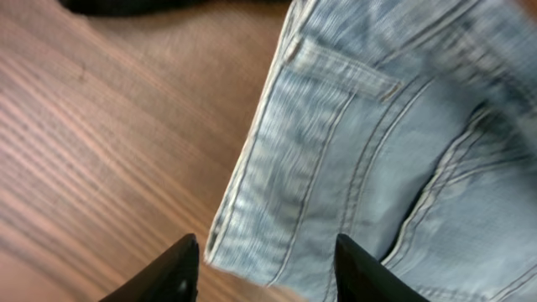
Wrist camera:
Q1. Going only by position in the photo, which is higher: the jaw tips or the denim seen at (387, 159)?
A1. The denim seen at (387, 159) is higher in the photo.

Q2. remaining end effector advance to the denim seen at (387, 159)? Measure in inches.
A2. The approach depth from the fingertips to the denim seen at (387, 159) is about 3.6 inches.

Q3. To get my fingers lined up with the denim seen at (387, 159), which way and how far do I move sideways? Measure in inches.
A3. The arm's lateral step to align the jaws with the denim seen at (387, 159) is 3.2 inches to the right.

